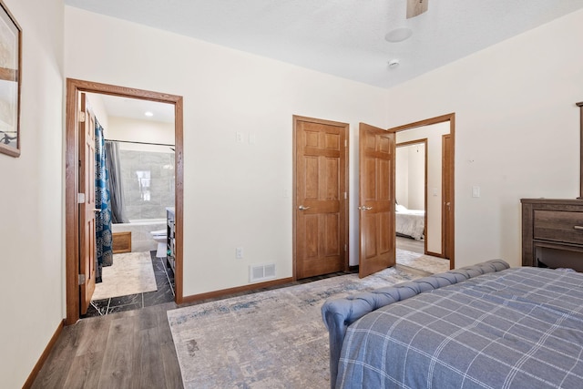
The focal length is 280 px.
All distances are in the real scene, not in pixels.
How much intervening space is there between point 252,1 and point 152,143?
449 centimetres

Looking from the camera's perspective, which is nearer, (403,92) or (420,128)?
(403,92)

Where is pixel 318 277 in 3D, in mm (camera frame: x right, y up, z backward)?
(342, -1056, -3627)

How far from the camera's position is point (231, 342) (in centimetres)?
208

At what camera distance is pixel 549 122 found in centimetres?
259

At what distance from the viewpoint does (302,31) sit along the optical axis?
271 centimetres

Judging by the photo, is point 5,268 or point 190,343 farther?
point 190,343

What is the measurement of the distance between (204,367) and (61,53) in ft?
8.61

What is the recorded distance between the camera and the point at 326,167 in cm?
374

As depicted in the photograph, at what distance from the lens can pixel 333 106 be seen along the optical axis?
12.4 ft

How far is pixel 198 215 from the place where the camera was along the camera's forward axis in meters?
2.89

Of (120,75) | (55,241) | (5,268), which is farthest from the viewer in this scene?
(120,75)

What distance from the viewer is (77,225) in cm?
245

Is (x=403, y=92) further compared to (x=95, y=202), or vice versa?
(x=403, y=92)

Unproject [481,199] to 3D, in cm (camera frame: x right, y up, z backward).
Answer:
(206, -6, -309)

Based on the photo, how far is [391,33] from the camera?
263 centimetres

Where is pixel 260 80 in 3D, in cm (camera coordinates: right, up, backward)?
(-36, 130, -325)

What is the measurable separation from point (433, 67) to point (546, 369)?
11.9ft

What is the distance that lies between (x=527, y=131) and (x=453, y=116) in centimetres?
79

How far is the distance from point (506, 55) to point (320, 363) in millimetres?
3362

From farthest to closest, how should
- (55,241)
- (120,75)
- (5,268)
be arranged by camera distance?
(120,75), (55,241), (5,268)

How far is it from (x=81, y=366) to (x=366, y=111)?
13.2 ft

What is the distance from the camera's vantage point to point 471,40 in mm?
2857
